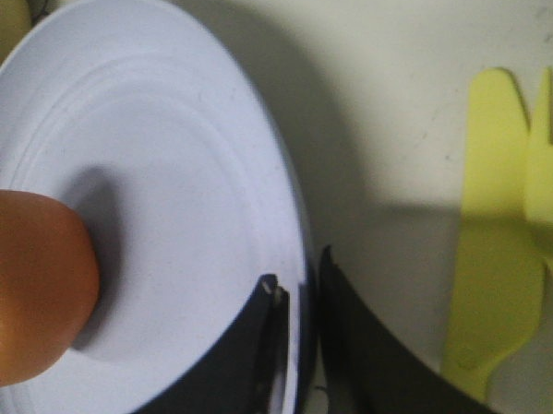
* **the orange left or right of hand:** Left
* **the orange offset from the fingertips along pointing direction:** 45 mm
